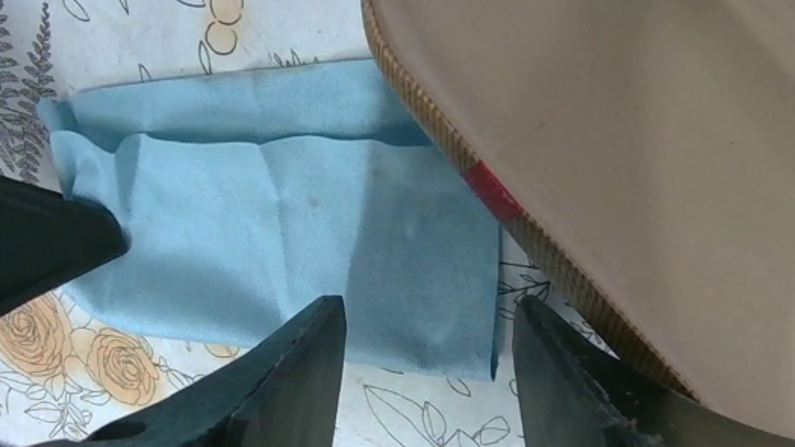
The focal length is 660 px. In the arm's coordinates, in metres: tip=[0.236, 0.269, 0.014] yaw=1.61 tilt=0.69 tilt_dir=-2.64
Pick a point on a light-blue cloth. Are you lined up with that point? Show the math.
Light-blue cloth: at (283, 193)
Where the gripper would land if lowered vertically: (438, 299)
Offset right in the image ≈ -0.041 m
Offset up in the image ≈ 0.023 m
Image right, in the arm's axes = (cos(yaw), sin(yaw)) = (cos(1.61), sin(1.61)) = (-0.039, 0.999)
Image up, in the arm's axes = (-sin(yaw), cos(yaw)) = (-0.999, -0.039)
Move = offset right * image right + offset up * image up = -0.041 * (-0.039, 0.999) + 0.023 * (-0.999, -0.039) = (-0.021, -0.042) m
New position = tip + move = (0.236, 0.269) + (-0.021, -0.042) = (0.215, 0.227) m
Length of the move = sqrt((-0.021)^2 + (-0.042)^2) = 0.047 m
Lined up (within 0.02 m)? 0.047 >= 0.02, so no
